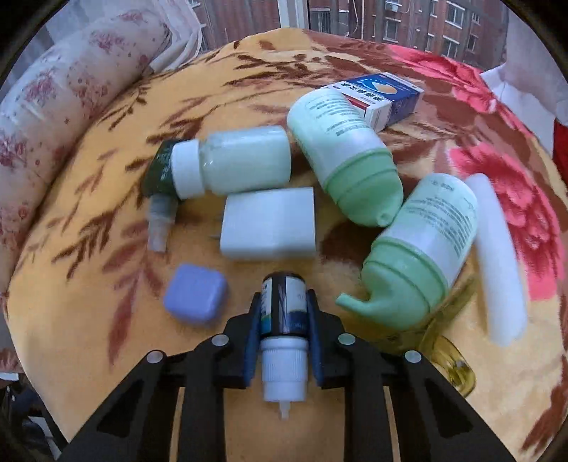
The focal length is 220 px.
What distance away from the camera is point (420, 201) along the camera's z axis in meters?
0.09

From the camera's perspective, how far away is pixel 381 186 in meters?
0.10

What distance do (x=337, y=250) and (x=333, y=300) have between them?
2.9 centimetres

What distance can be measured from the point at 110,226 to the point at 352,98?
22.1cm

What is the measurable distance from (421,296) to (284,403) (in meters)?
0.07

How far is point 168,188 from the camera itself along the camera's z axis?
0.13 m

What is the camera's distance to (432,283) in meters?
0.08

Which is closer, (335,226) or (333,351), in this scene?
(333,351)

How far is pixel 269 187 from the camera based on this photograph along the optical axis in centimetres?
12.5

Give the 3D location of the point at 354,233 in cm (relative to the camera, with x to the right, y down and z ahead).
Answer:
(4.1, -0.8, 12.6)

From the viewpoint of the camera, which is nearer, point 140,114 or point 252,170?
point 252,170

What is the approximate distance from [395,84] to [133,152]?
0.28 meters

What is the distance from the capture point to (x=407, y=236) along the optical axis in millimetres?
85

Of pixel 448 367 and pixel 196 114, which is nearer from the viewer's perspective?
pixel 448 367

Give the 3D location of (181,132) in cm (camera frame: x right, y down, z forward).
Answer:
(-10.3, -11.3, 17.7)

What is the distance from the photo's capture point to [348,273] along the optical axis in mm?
117

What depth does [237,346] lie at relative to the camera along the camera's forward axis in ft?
0.25

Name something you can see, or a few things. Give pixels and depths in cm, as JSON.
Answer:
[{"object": "white block", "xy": [268, 223], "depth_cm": 11.4}, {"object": "small dropper bottle", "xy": [282, 320], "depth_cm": 9.3}]
